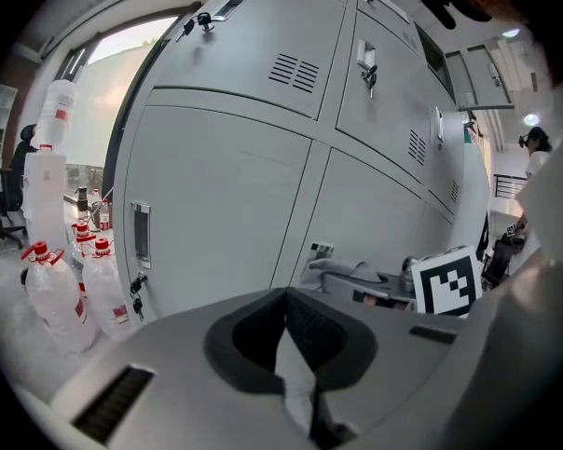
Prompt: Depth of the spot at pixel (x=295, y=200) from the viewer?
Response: 0.193 metres

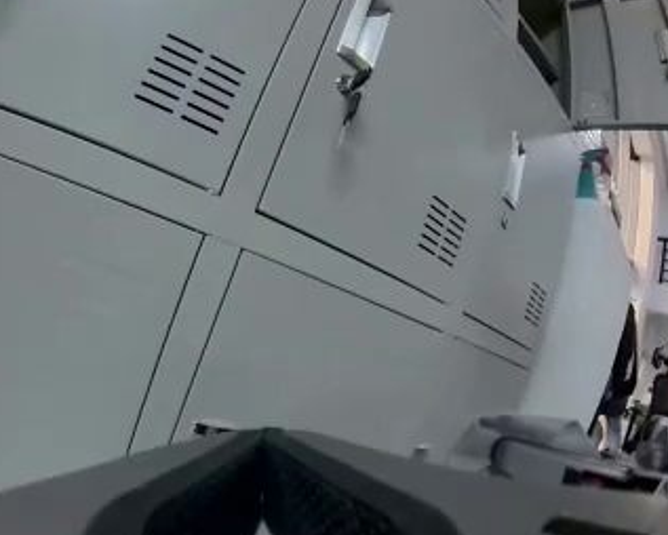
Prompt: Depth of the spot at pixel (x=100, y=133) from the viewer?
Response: 0.167 metres

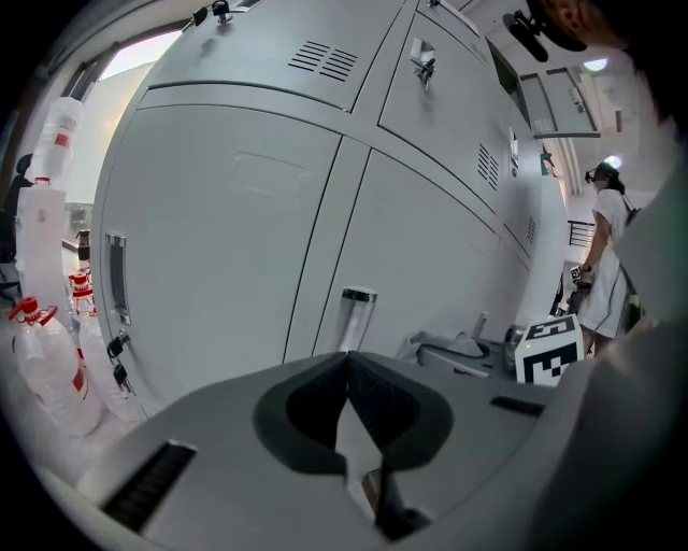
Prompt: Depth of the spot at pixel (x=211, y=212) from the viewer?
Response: 0.112 metres

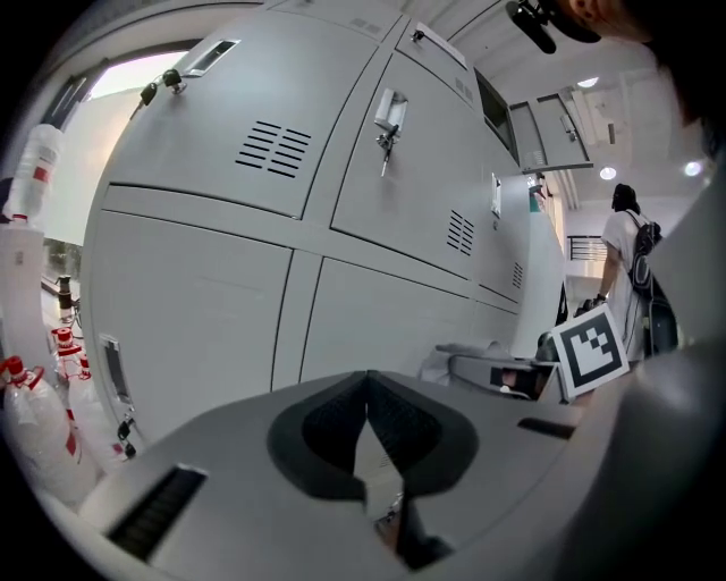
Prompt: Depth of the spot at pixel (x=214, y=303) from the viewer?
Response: 0.134 metres

